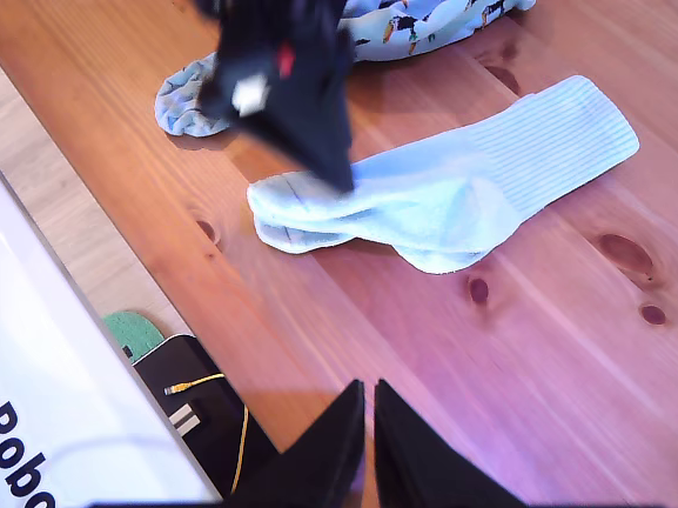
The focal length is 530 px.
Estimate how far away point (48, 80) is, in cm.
39.4
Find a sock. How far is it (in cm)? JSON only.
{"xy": [444, 196], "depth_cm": 31.1}
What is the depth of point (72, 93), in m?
0.388
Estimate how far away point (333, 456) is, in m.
0.091
